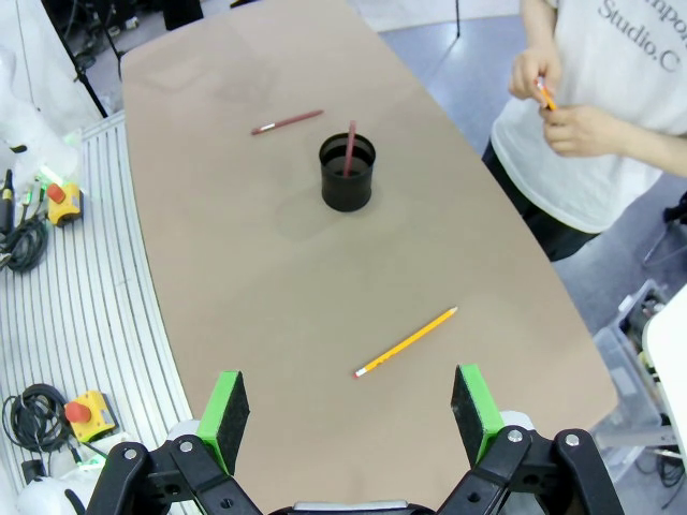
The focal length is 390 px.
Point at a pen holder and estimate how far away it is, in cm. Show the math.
Position in the image: (345, 193)
Endpoints: (321, 172), (371, 172)
Span in pixels = 371 - 321 = 50 px
Physical span: about 7.3 cm
Depth = focal length * physical span / span in pixels = 390 * 7.3 / 50 = 56.9 cm
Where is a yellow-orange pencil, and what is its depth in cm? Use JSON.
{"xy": [449, 313], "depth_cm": 55.4}
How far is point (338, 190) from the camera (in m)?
0.573
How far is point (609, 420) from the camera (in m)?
1.289
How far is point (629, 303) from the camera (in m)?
1.358
